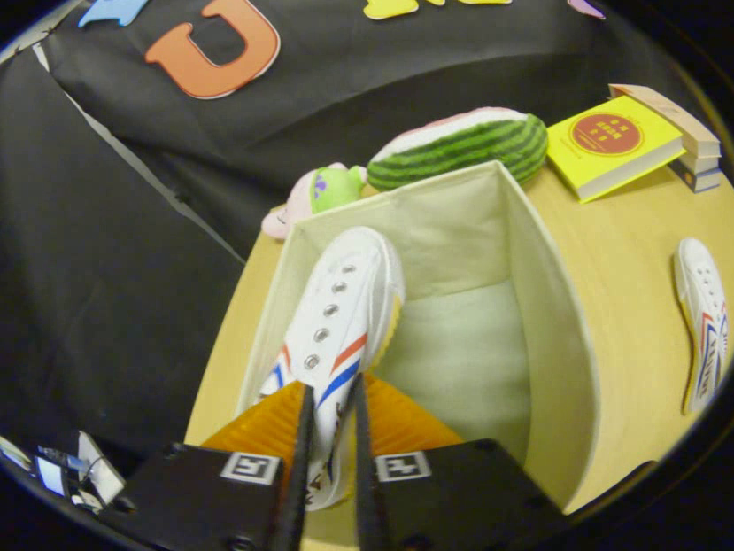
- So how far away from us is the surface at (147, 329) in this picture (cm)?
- 61.3 cm
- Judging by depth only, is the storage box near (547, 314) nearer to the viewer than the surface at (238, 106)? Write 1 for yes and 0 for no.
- 1
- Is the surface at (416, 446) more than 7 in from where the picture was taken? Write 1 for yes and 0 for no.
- 0
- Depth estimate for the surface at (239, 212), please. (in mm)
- 766 mm
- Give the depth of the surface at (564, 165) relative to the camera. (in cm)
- 33.0 cm
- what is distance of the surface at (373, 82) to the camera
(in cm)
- 46.6 cm
